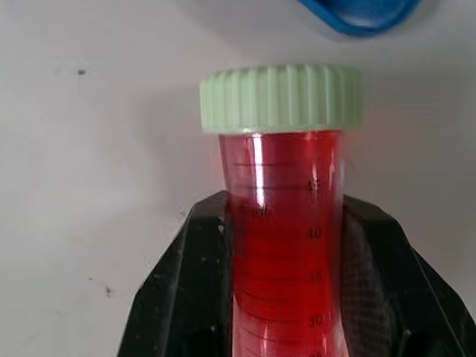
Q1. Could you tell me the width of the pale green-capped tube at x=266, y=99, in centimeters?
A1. Roughly 1.3 cm

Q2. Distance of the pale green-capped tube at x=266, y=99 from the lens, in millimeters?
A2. Roughly 82 mm

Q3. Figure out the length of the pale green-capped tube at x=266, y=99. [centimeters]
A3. Roughly 3.7 cm

